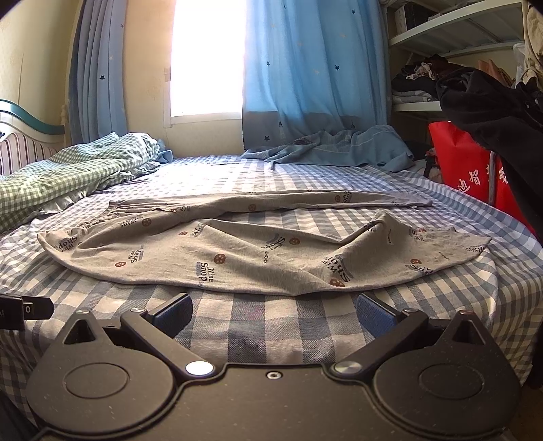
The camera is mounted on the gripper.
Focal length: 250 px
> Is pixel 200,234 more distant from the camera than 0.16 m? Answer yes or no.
yes
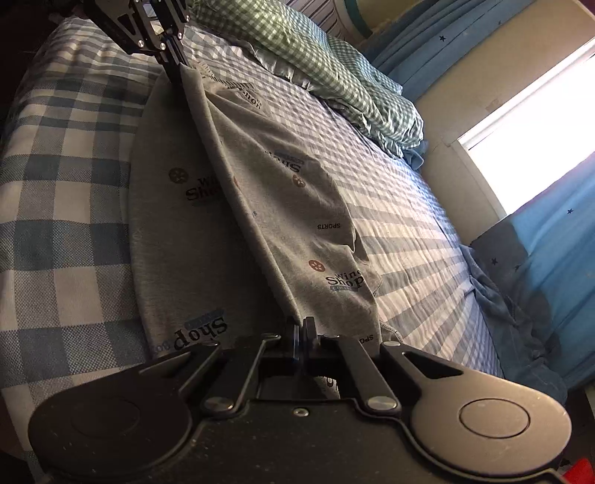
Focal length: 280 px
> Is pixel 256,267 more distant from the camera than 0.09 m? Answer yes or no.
yes
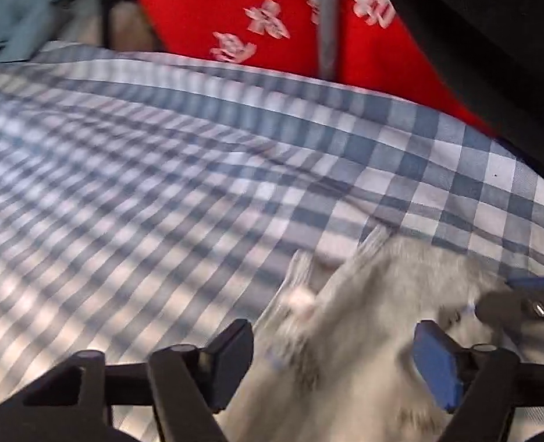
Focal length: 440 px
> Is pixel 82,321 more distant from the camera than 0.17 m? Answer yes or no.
yes
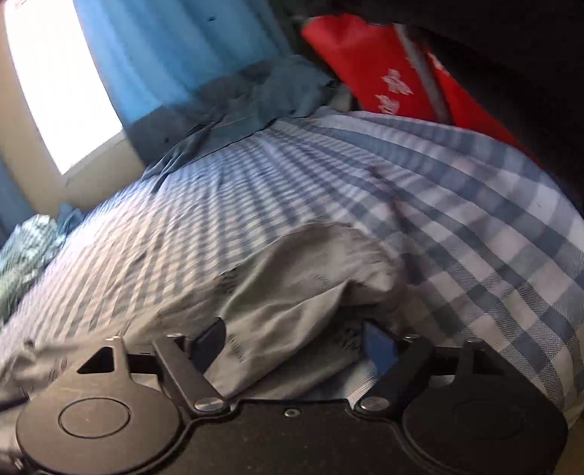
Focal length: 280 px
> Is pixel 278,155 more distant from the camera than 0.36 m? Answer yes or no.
yes
